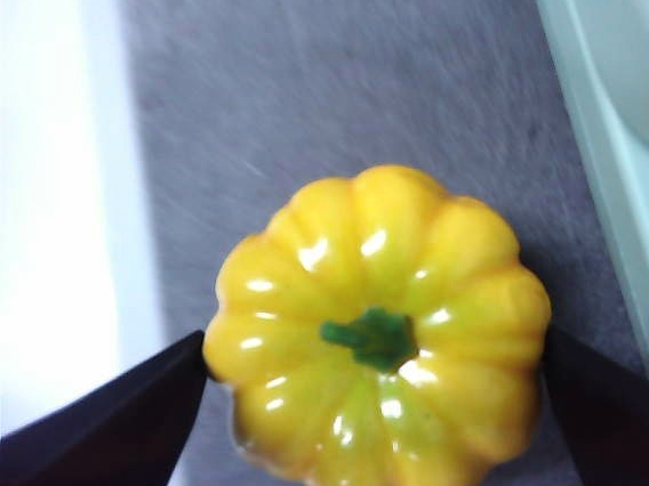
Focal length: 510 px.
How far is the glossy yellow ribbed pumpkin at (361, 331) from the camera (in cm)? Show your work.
Real size: about 6.6 cm
Endpoints: (217, 314), (540, 353)
Size in the image = sqrt((540 - 217)^2 + (353 - 314)^2) = 325 px
Depth = focal length * real size / size in the image = 510 * 6.6 / 325 = 10.4 cm
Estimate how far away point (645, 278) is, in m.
0.12
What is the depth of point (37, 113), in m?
0.21
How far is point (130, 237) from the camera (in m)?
0.19
